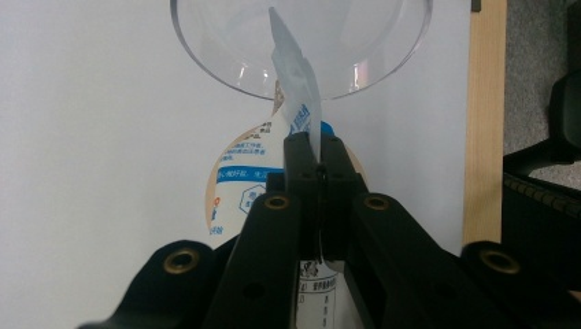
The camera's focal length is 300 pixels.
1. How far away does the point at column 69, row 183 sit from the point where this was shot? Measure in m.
Looks like 0.232 m.
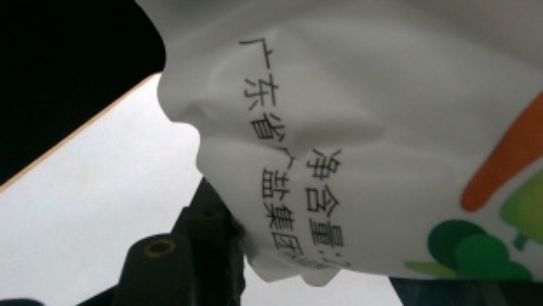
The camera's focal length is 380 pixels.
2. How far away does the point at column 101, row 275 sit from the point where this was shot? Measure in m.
Looks like 0.265 m.
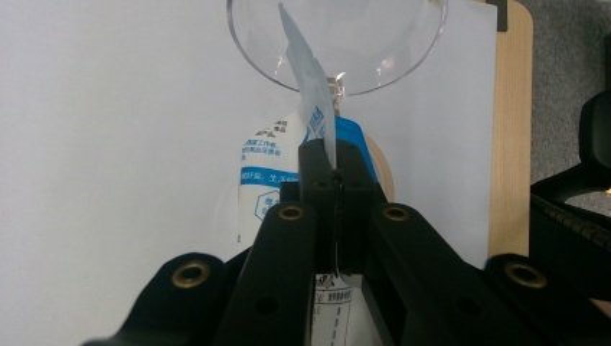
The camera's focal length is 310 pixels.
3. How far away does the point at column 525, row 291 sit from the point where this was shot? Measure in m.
Looks like 0.057 m.
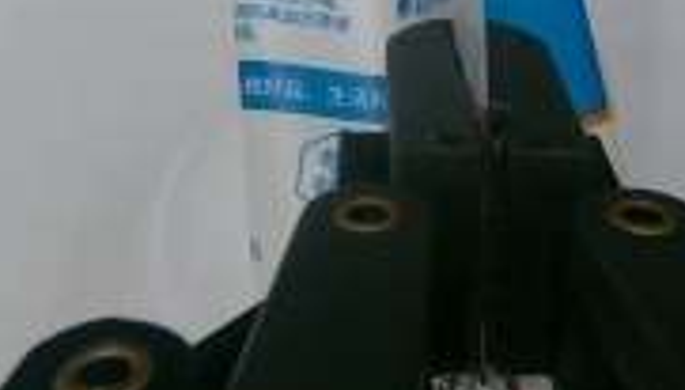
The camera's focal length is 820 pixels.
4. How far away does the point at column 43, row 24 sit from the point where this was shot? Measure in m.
Looks like 0.277 m.
